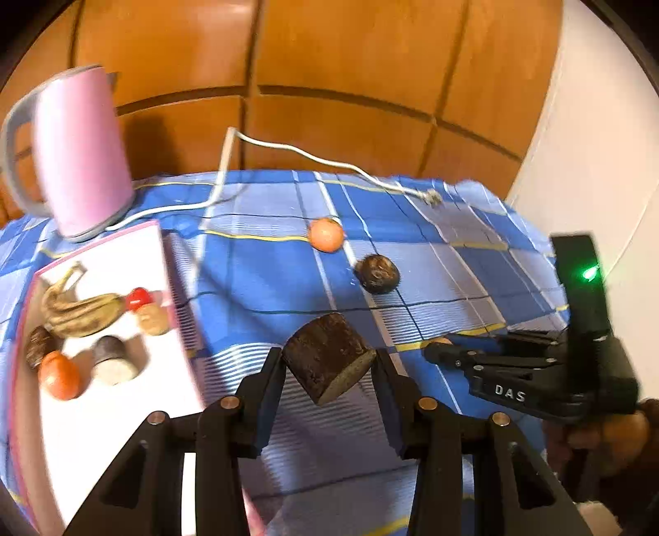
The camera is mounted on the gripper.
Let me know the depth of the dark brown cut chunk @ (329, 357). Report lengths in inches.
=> About 4.1 inches from the camera.
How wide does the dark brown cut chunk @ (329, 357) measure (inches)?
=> Approximately 1.4 inches.
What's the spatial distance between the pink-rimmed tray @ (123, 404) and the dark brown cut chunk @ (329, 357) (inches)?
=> Around 6.2 inches, point to point.
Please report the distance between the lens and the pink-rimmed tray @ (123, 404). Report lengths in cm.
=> 12.2 centimetres or so.
